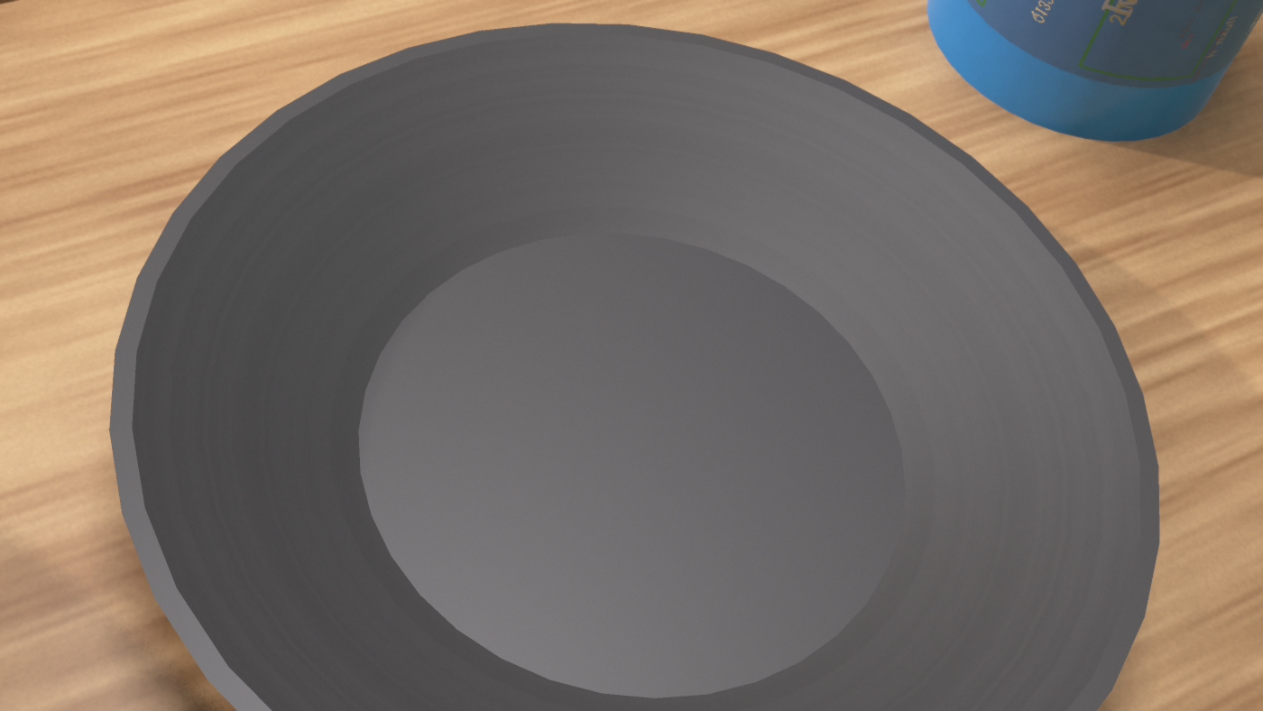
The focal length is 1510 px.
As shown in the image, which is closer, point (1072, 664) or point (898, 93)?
point (1072, 664)

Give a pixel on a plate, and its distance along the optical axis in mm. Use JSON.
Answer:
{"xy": [627, 400], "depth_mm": 247}

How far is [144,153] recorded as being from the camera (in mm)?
269

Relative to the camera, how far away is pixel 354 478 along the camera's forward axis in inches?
9.04

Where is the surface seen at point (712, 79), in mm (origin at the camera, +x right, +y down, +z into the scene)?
(15, -50, 273)

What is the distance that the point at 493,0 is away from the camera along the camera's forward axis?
0.307m

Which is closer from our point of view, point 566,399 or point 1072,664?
point 1072,664

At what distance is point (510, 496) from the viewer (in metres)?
0.233

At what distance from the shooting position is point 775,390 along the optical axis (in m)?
0.252

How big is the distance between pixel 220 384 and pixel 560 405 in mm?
54

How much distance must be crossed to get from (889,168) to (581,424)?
0.244 ft

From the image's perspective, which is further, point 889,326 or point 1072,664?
point 889,326

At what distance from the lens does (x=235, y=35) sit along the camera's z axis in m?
0.290

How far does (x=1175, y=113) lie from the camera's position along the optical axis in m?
0.307

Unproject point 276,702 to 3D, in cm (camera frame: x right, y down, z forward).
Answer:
(-4.5, 4.3, 18.9)

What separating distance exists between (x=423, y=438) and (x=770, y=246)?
0.073 metres

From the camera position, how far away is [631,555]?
229 mm

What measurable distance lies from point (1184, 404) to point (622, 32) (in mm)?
121
